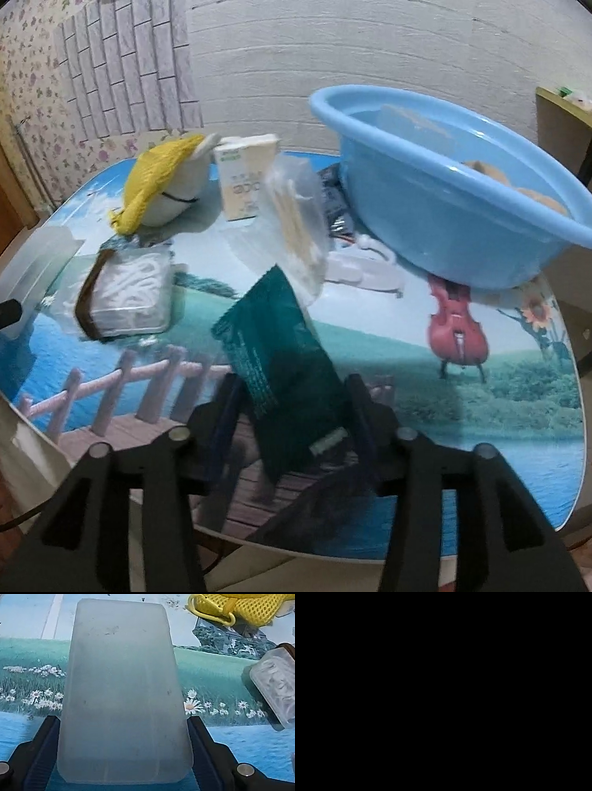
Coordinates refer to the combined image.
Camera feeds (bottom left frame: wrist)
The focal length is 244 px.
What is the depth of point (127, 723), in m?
0.11
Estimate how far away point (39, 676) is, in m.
0.15
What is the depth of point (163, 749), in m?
0.10
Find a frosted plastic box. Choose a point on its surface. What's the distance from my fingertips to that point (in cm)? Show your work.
Where the fingertips would meet: at (120, 719), depth: about 13.1 cm
Frosted plastic box: at (124, 685), depth: about 12.2 cm
Forward = object depth - fingertip depth = 12.2 - 13.1 = -0.9 cm
Right of the fingertips: about 0.2 cm
Down from the fingertips: about -2.0 cm
Total distance = sqrt(forward^2 + right^2 + down^2) = sqrt((-0.9)^2 + 0.2^2 + (-2.0)^2) = 2.2 cm
